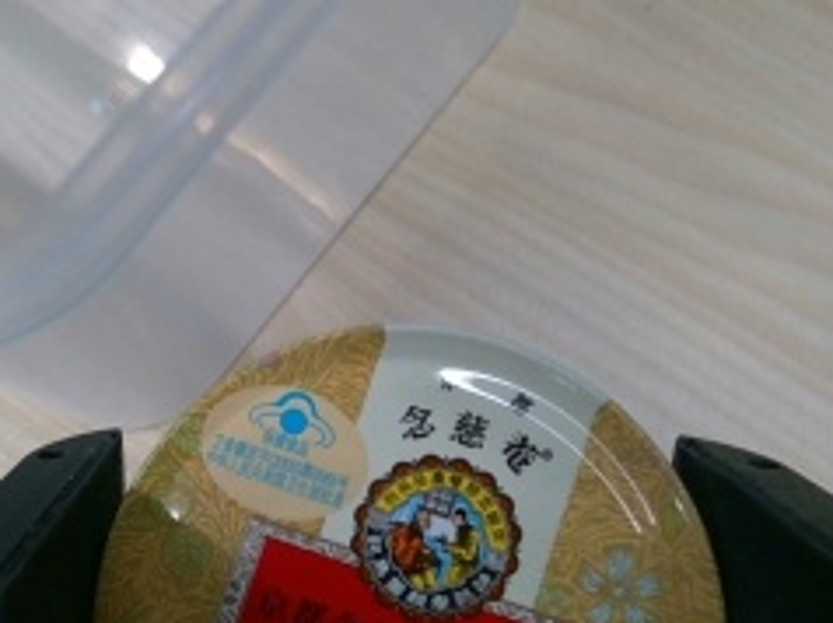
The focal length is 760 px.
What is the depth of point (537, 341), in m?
0.19
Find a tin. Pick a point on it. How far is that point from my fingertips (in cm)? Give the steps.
Where the fingertips would meet: at (377, 464), depth ≈ 11.2 cm
Tin: at (411, 596), depth ≈ 7.1 cm
Forward = object depth - fingertip depth = 7.1 - 11.2 = -4.1 cm
Right of the fingertips ≈ 0.0 cm
Down from the fingertips ≈ 1.0 cm
Total distance = √(forward² + right² + down²) = √((-4.1)² + 0.0² + 1.0²) = 4.2 cm
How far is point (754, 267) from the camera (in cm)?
19.1
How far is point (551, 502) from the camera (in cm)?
7.1
